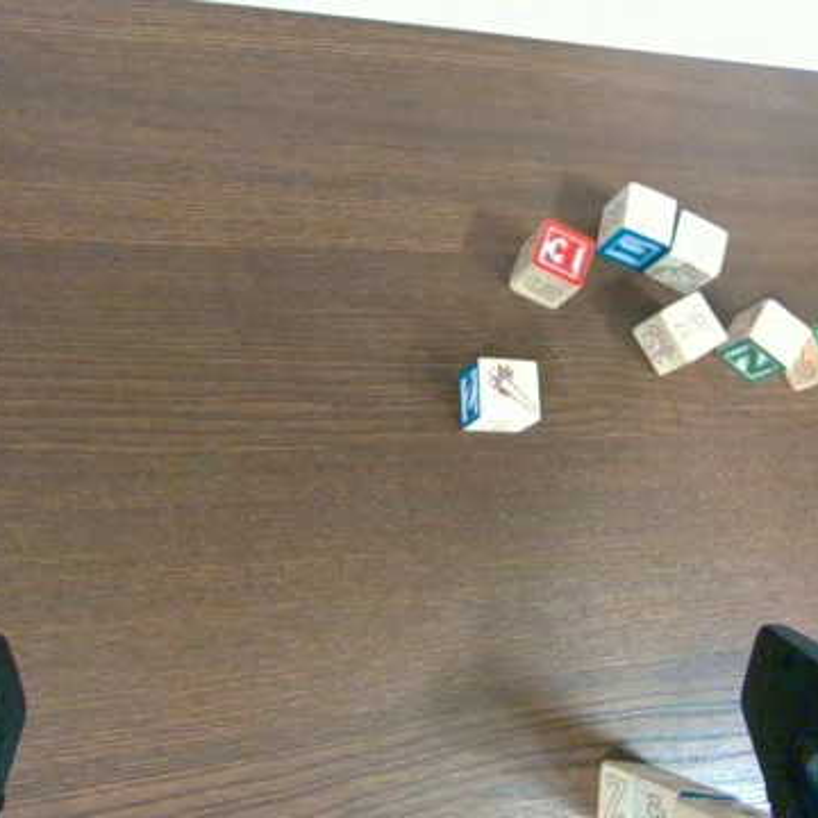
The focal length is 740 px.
<question>If this photo were rotated 180 degrees, would the pale block at (682,332) end up to the left or right of the cube at (494,385)?</question>
<answer>left</answer>
<question>From the camera's perspective, is 'to the right of the pale block at (682,332)' a wrong description of where the cube at (494,385) is?</question>
<answer>yes</answer>
